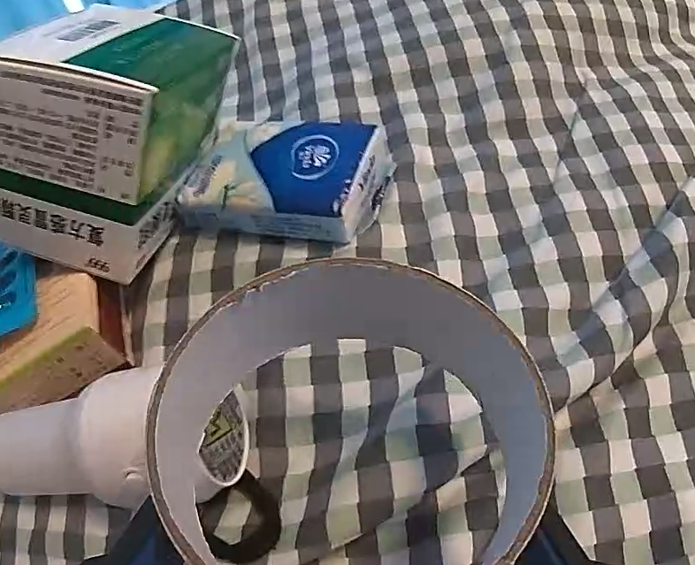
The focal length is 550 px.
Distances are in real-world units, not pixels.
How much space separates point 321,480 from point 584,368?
3.39 inches

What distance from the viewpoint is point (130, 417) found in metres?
0.134

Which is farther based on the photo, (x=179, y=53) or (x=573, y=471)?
(x=179, y=53)

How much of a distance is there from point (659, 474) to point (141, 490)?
0.150m

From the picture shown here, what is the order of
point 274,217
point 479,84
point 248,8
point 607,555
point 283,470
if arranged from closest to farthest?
point 607,555, point 283,470, point 274,217, point 479,84, point 248,8

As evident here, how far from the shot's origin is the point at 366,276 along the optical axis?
125mm

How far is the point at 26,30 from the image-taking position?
0.161m

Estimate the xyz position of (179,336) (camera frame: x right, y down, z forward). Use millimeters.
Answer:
(-61, 19, 191)

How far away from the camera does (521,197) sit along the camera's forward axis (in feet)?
0.671

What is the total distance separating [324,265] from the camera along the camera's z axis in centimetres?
12.3

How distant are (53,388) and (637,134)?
25.8 cm

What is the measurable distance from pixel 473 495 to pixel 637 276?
0.303 feet

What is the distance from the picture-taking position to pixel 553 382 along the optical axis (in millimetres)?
152

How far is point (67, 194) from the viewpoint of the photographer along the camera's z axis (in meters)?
0.165

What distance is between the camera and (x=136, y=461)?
13.1 centimetres

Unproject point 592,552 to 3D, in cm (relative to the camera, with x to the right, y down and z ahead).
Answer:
(6.9, 7.3, 12.7)

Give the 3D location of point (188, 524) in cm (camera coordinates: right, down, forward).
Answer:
(-3.1, 4.7, 9.6)

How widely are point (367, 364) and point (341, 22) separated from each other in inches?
7.74

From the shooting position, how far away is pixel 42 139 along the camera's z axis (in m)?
0.153

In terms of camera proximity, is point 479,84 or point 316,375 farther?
point 479,84

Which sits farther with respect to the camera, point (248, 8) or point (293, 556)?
point (248, 8)

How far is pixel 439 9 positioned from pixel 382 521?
24.2 cm

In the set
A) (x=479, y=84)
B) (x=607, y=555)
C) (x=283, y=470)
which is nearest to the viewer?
(x=607, y=555)
